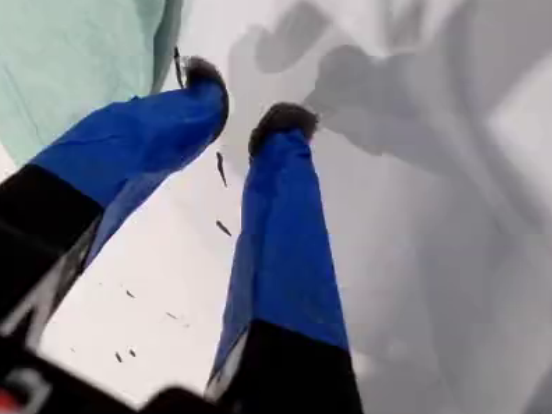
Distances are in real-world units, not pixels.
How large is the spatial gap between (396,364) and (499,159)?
0.219 feet

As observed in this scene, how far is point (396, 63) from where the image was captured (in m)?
0.141

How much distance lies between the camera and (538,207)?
0.458 ft

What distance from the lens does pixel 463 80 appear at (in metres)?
0.136

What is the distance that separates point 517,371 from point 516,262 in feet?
0.094

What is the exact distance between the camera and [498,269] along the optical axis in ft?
0.496

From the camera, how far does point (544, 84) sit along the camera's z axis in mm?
128

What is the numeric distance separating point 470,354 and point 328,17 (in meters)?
0.086

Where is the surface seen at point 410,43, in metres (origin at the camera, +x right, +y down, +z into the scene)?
(0.027, -0.033, 0.138)

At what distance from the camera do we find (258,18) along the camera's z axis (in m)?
0.154

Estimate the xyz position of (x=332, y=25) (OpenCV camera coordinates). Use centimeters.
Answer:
(1.2, -3.9, 14.5)

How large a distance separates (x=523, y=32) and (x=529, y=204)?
3.5cm

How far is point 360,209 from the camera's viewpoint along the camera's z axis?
0.164 metres

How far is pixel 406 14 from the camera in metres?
0.135

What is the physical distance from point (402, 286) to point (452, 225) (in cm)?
2.3

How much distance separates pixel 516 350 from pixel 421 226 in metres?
0.035

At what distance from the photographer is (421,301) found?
0.167 m

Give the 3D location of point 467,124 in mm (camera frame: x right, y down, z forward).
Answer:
(39, -17, 140)
